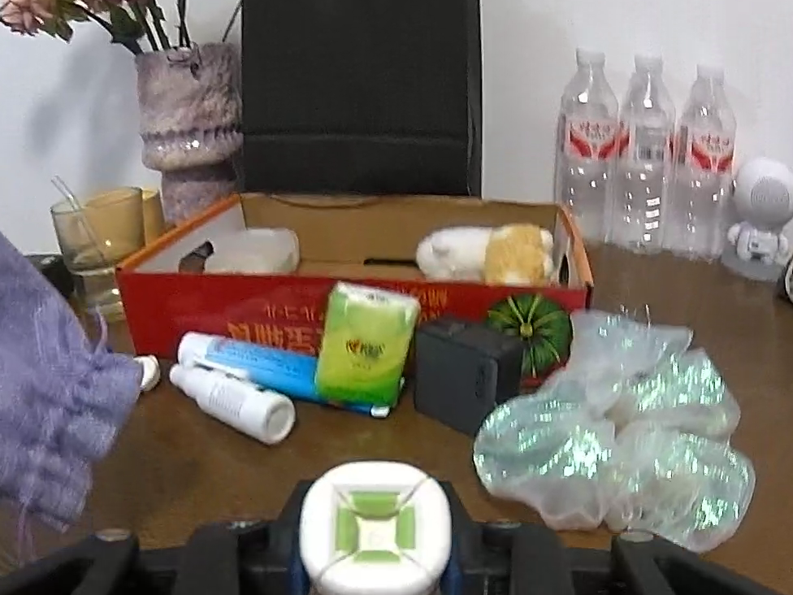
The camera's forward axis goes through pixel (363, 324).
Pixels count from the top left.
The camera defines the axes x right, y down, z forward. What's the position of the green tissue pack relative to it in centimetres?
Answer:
(-0.3, -0.2, 34.7)
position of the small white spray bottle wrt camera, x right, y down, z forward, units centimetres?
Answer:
(-7.8, 2.5, 34.0)
